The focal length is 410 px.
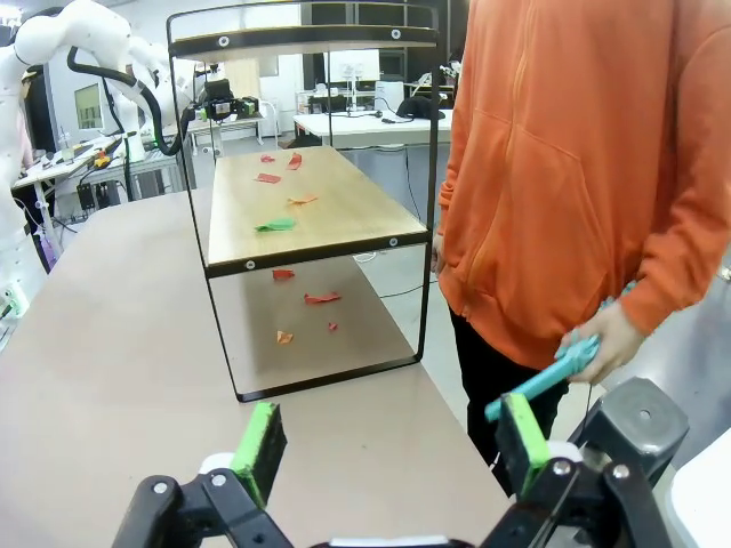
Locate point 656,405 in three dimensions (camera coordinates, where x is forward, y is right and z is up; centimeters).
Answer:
(90.0, 80.5, -33.9)

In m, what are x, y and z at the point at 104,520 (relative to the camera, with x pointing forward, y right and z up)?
(0.275, -0.232, -0.213)

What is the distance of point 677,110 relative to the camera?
35.0 centimetres

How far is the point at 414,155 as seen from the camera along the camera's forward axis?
2.629 metres

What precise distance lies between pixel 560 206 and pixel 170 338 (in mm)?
538

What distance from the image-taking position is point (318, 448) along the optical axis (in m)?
0.361

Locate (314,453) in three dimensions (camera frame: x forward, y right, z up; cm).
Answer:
(35.5, -4.4, -15.7)

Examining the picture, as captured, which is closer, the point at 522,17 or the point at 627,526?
the point at 627,526

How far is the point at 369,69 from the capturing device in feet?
16.044

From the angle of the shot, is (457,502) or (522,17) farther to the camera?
(522,17)

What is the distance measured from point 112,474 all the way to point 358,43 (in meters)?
0.440

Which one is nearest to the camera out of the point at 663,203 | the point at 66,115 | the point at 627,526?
the point at 627,526

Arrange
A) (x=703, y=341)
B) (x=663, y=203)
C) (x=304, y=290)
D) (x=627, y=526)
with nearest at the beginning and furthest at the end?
(x=627, y=526) < (x=663, y=203) < (x=304, y=290) < (x=703, y=341)

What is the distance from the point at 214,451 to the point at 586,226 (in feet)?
1.661

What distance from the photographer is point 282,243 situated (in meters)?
0.358

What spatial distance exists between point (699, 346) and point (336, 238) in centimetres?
217.7

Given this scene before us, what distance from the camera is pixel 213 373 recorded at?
44.5cm

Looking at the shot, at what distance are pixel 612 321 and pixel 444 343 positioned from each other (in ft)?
4.344

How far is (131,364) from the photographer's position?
0.456 metres

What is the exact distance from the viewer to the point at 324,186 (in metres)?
0.494

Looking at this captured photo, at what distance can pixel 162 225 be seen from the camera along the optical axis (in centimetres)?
83.2

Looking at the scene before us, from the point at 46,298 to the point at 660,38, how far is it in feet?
3.245

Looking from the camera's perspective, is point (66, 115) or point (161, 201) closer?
point (161, 201)
